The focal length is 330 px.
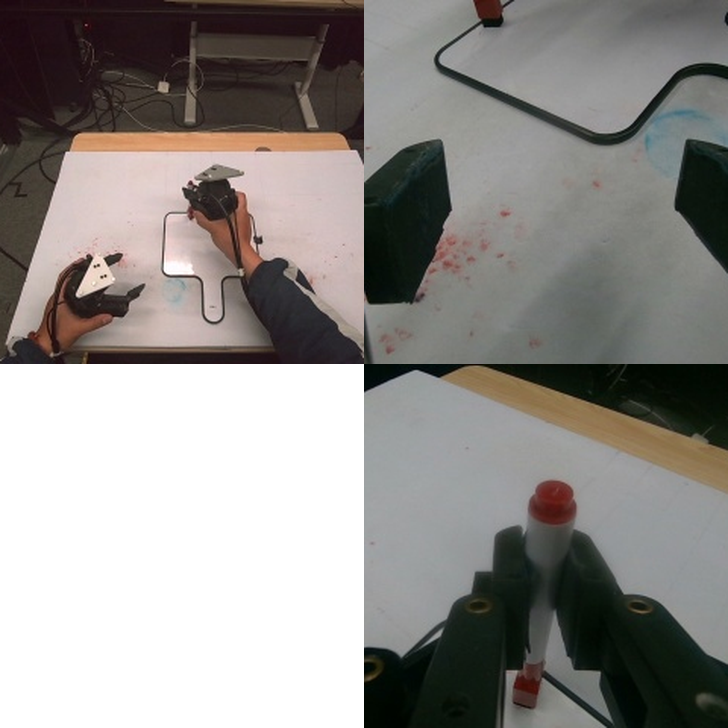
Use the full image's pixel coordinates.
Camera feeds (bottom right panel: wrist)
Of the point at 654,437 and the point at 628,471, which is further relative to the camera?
the point at 654,437

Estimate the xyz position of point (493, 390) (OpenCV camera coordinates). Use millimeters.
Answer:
(-65, -193, 402)

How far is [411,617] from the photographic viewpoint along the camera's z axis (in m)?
0.180

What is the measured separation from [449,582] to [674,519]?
0.544ft

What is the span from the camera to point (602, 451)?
0.993 ft

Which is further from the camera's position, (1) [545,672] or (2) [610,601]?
(1) [545,672]

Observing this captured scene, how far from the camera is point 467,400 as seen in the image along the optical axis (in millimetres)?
346

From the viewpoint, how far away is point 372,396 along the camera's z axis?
1.117 ft

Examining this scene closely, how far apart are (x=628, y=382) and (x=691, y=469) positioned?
1.620 m

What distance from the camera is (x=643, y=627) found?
0.221ft

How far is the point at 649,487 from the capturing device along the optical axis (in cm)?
27.3

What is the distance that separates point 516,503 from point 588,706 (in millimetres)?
149

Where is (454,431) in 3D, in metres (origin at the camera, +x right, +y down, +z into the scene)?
(-0.088, -0.110, 0.307)

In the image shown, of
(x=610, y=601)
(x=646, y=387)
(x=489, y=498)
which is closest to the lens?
(x=610, y=601)

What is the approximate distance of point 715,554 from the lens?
231 millimetres

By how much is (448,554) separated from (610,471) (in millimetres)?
154

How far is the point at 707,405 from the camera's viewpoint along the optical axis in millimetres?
1550

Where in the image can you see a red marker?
[548,552]
